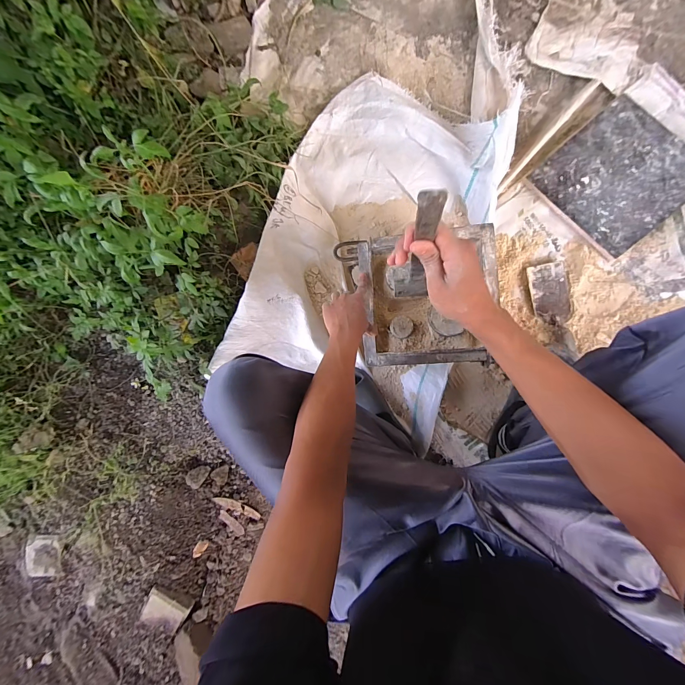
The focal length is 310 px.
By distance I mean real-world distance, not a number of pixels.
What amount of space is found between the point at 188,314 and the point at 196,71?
59.4 centimetres

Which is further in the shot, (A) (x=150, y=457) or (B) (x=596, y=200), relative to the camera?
(A) (x=150, y=457)

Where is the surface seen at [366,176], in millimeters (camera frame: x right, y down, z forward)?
(55, -382, 716)

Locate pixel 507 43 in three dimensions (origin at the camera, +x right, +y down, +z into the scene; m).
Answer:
(0.356, -0.644, 0.669)

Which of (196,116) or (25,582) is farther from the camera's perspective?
(25,582)

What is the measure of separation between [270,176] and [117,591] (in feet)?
3.393

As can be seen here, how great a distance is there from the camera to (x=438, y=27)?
717 millimetres

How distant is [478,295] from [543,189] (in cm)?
50.5

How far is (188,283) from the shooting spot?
59.2 centimetres

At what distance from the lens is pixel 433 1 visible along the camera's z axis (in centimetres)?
71.8

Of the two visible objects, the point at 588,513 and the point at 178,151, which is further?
the point at 178,151

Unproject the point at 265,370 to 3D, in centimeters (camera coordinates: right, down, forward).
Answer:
(-9.1, 3.3, 36.5)

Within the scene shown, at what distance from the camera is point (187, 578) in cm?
74.6

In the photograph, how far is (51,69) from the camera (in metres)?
0.581

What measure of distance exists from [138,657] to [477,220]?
4.183 ft

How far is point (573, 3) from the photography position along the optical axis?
0.657 metres

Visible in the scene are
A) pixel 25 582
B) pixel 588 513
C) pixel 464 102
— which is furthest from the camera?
pixel 25 582

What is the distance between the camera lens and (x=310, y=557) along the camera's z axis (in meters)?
0.225

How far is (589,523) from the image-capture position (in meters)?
0.323

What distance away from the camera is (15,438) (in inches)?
27.96

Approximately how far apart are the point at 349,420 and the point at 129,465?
66.3cm

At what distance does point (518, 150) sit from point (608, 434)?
2.163 feet

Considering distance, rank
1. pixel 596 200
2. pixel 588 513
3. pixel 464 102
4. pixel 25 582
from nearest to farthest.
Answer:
1. pixel 588 513
2. pixel 596 200
3. pixel 464 102
4. pixel 25 582
